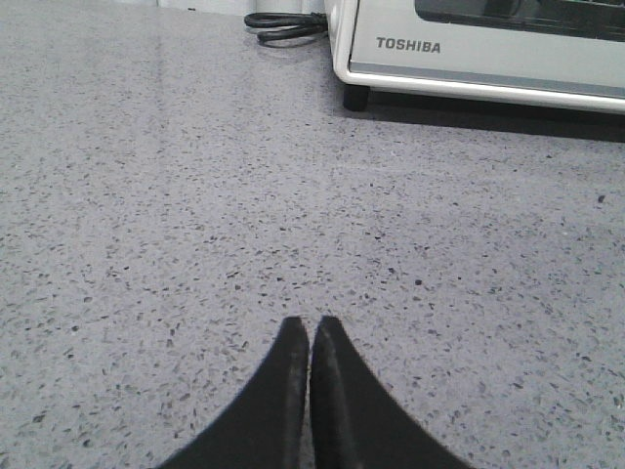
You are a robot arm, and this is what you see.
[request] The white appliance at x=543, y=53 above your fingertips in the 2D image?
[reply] yes
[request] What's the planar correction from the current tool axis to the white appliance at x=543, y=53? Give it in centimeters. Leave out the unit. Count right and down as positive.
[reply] [14.4, -6.0]
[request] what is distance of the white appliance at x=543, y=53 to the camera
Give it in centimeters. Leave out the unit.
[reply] 29.6
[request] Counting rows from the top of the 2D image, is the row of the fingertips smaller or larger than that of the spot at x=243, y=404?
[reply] smaller
